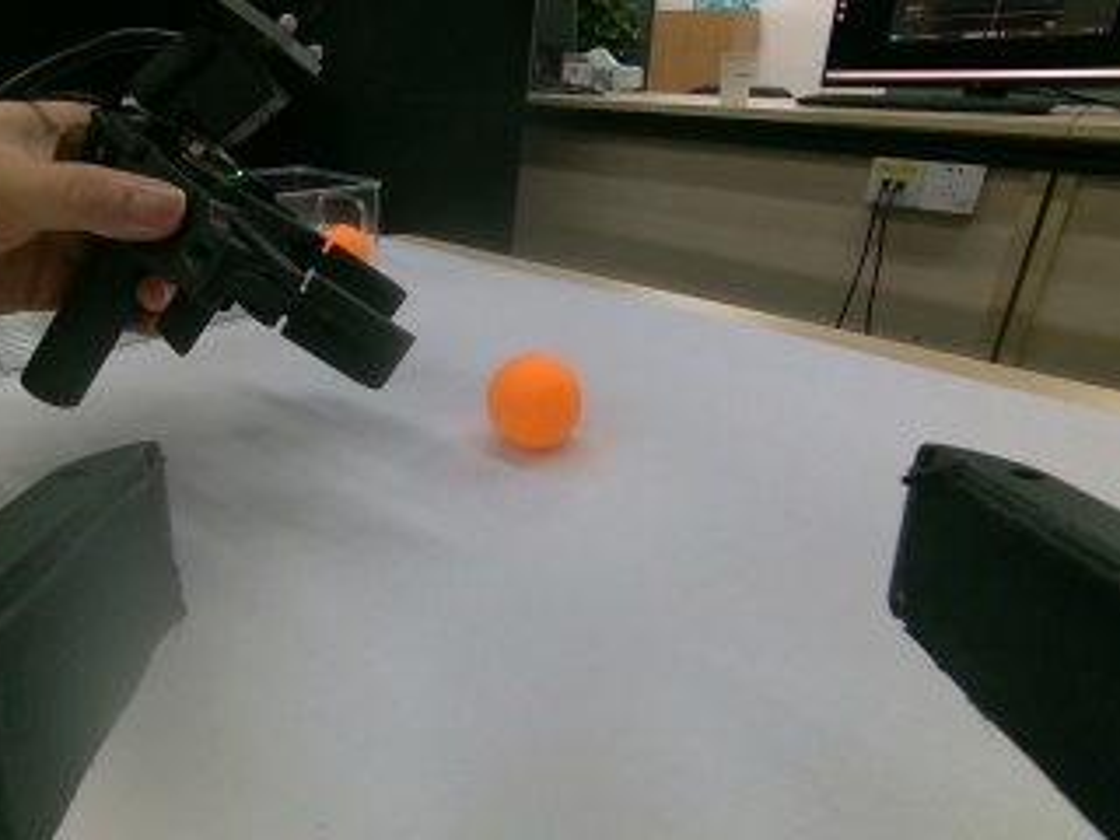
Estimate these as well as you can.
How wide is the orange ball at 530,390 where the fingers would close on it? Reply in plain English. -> 3.8cm
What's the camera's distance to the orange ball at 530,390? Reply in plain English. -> Approximately 30.4cm.
